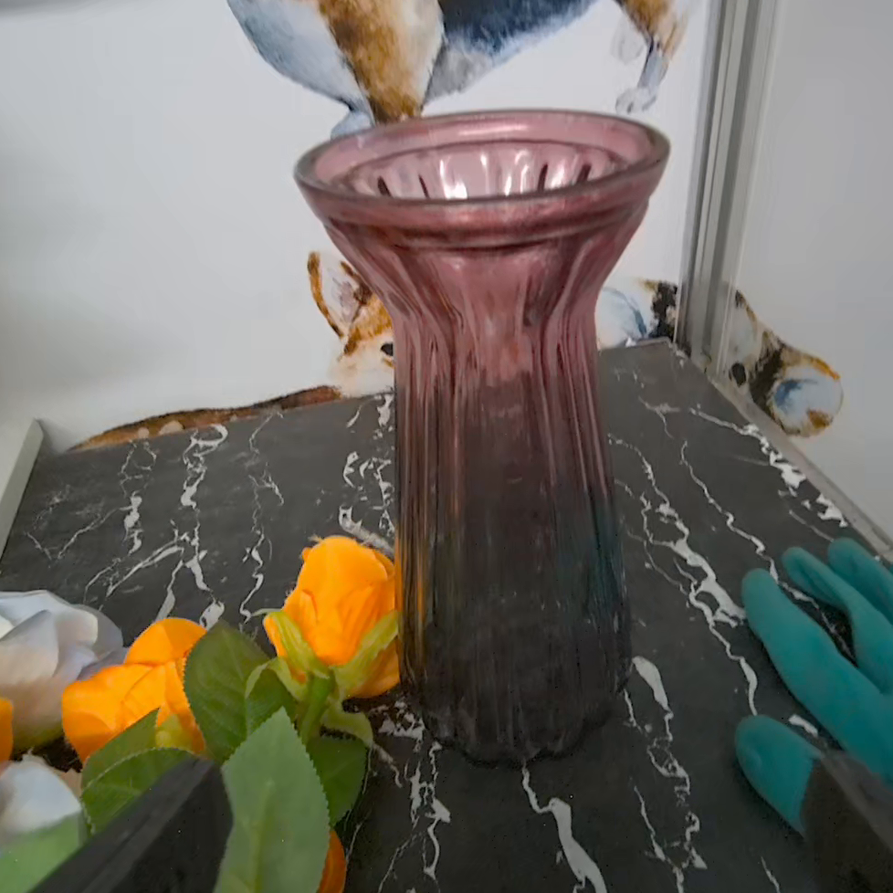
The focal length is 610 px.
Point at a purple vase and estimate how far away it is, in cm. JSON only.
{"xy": [500, 451], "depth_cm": 18.3}
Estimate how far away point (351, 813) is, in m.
0.245
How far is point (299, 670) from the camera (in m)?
0.246
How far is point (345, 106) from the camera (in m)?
0.416
